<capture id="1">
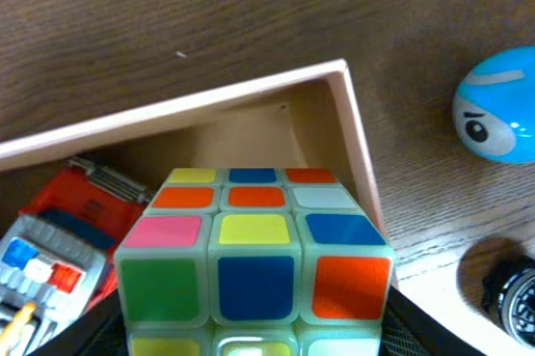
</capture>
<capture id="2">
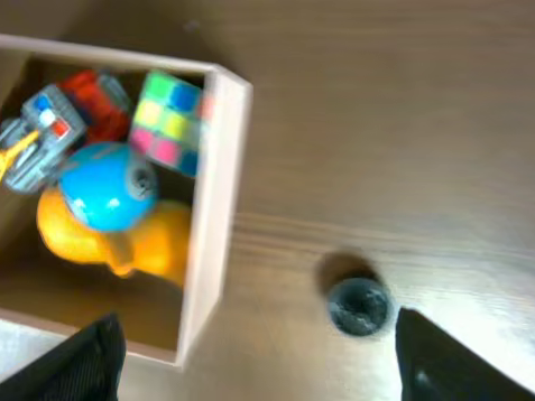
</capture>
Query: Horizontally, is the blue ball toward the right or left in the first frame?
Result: Right.
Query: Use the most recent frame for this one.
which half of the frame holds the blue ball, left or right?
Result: Left.
